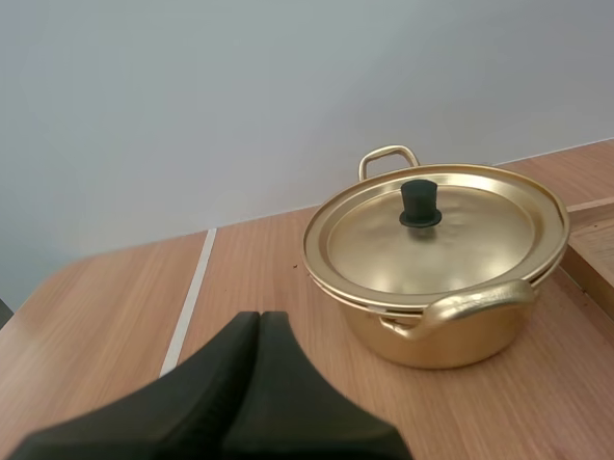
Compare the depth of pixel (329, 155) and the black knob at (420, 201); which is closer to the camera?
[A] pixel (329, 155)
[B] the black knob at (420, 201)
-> B
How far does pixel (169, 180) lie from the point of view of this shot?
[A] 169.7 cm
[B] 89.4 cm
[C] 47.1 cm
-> C
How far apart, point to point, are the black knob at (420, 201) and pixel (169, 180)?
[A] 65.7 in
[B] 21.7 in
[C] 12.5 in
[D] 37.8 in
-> C
